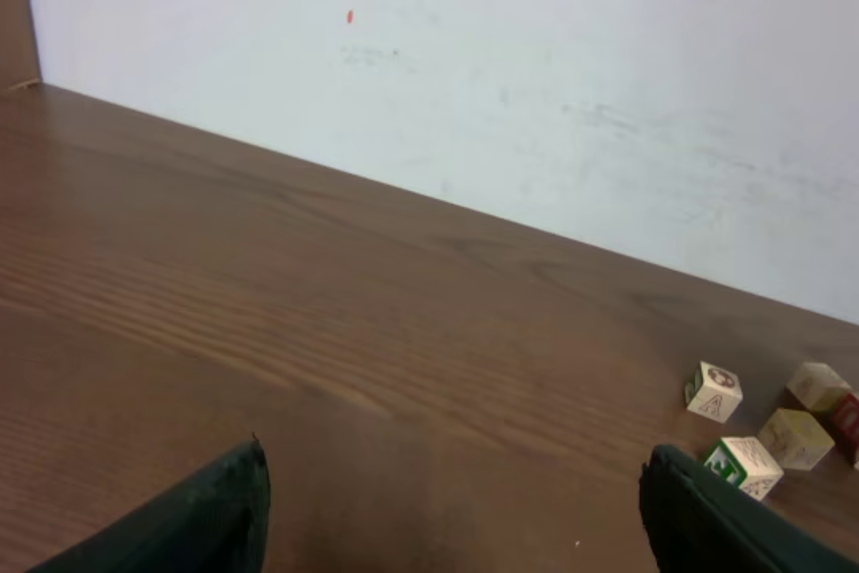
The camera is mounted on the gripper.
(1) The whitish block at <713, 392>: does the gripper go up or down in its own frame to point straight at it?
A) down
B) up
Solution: A) down
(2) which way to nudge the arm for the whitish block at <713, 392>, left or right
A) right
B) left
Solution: A) right
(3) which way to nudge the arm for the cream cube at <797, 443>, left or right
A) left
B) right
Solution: B) right
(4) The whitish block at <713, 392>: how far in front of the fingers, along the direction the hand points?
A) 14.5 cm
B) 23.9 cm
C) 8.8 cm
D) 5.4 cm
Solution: B) 23.9 cm
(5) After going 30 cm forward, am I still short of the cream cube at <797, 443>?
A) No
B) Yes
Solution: A) No
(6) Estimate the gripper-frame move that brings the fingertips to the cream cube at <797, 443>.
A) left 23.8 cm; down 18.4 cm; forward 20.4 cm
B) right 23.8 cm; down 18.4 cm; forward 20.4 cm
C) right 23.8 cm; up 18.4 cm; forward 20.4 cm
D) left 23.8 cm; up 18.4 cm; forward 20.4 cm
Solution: B) right 23.8 cm; down 18.4 cm; forward 20.4 cm
